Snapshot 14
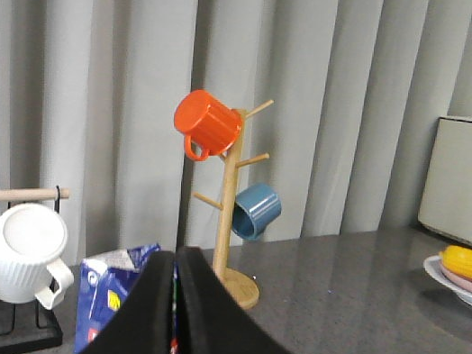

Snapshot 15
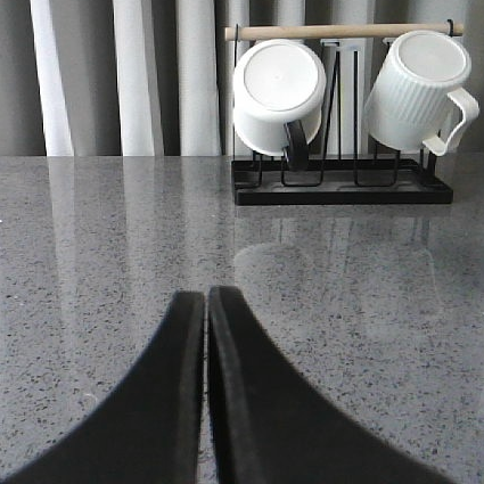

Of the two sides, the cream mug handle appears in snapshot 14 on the left.
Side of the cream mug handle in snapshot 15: right.
